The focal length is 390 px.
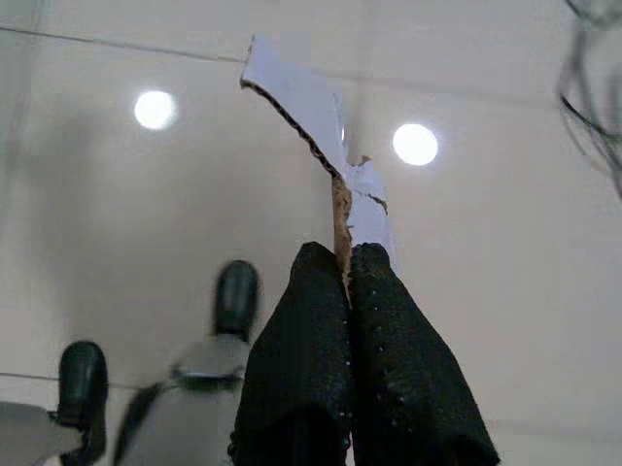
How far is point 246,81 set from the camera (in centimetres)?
8.6

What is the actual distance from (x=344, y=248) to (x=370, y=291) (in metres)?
0.016

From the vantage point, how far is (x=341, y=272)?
0.265 feet

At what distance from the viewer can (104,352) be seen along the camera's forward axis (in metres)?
0.610

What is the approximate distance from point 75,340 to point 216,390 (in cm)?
45.4

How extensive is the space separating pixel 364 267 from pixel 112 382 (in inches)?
25.86

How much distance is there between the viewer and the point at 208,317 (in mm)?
636

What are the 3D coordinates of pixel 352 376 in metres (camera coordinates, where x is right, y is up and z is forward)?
(0.007, -0.023, 0.061)

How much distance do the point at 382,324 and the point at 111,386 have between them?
26.22 inches

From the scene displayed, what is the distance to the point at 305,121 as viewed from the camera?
0.302ft

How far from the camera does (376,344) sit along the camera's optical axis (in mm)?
63

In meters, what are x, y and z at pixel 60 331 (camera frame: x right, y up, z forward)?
(-0.389, -0.160, 0.610)

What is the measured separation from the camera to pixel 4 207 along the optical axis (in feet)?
2.053

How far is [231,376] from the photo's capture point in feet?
0.944

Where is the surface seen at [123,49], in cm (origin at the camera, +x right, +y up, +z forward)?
(-31.0, 30.1, 65.0)

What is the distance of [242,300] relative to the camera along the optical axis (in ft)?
1.948
